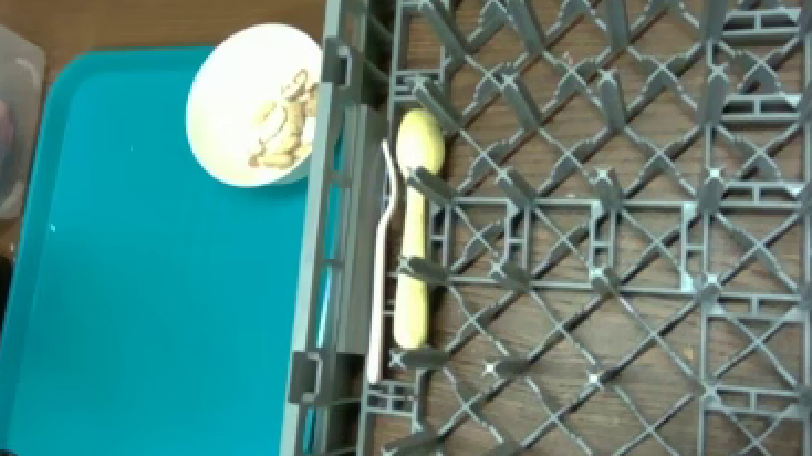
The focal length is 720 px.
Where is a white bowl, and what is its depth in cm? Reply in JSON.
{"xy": [257, 58], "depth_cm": 54.9}
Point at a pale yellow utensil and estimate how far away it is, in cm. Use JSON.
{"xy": [421, 136], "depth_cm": 46.8}
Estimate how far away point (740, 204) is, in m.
0.407
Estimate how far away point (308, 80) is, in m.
0.550
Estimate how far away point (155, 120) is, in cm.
60.4
